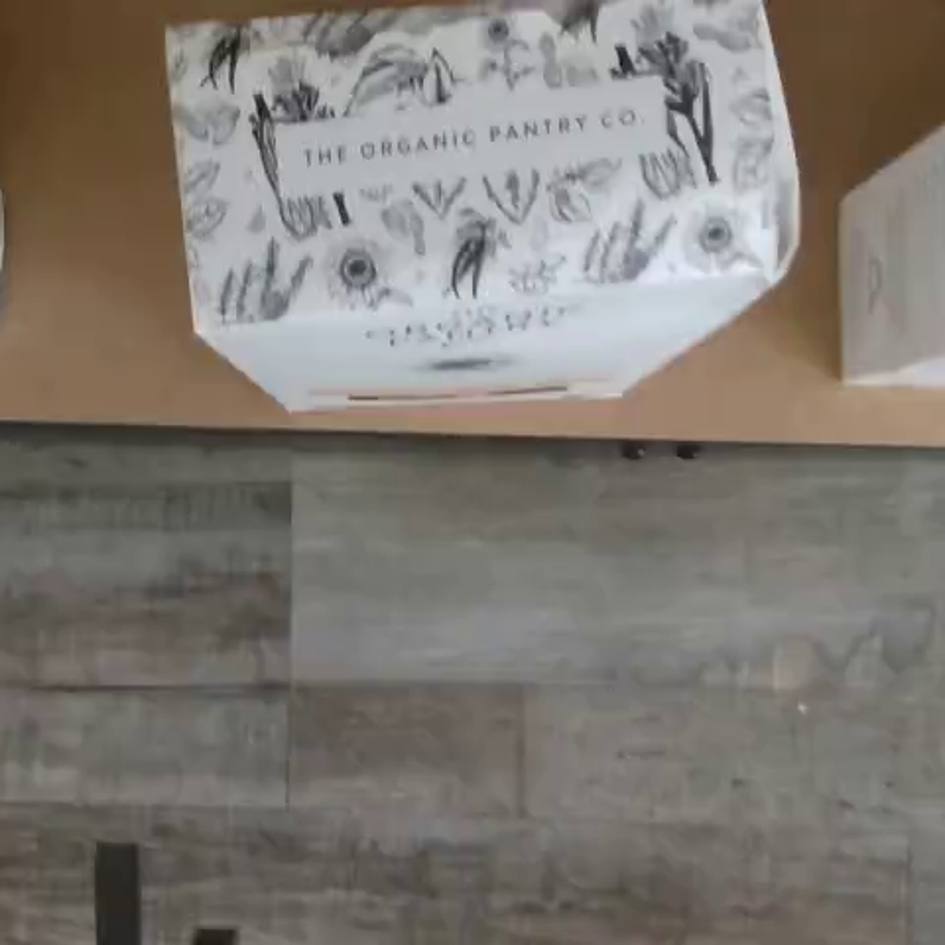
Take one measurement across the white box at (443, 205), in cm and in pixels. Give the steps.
True span: about 12.3 cm
Edge pixels: (184, 222), (799, 184)
Apparent span = sqrt((799 - 184)^2 + (222 - 184)^2) = 616 px
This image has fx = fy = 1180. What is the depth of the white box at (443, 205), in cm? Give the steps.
Distance = focal length * true span / apparent span = 1180 * 12.3 / 616 = 23.6 cm
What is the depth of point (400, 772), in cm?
49.1
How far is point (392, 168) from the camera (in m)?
0.239
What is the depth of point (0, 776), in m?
0.503
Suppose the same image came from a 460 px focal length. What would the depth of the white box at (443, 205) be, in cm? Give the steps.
Distance = focal length * true span / apparent span = 460 * 12.3 / 616 = 9.2 cm
